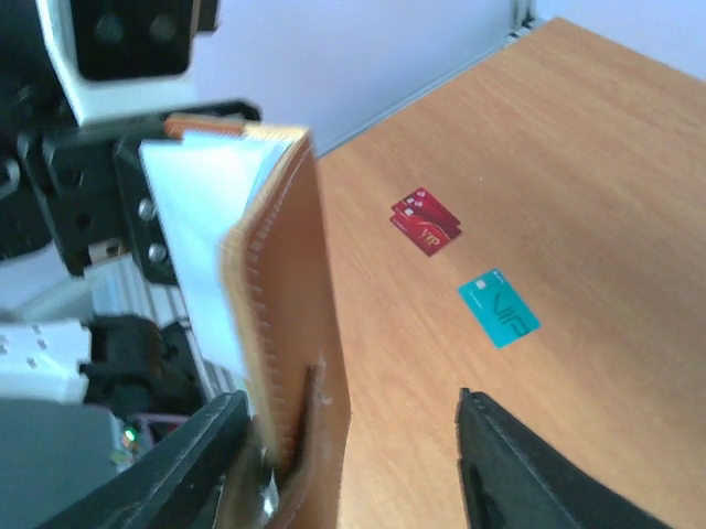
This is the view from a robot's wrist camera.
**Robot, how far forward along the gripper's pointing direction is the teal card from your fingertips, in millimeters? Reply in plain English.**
The teal card is 347 mm ahead.

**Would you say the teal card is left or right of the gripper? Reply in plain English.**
For the teal card, it's right.

